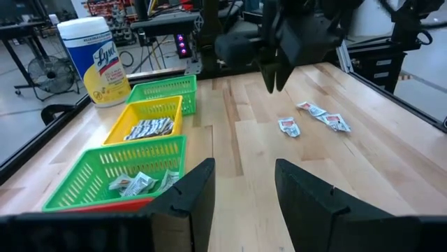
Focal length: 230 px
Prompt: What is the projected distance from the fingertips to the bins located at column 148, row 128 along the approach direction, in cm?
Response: 30.2 cm

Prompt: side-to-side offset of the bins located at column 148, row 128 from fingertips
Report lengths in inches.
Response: left by 6.1 in

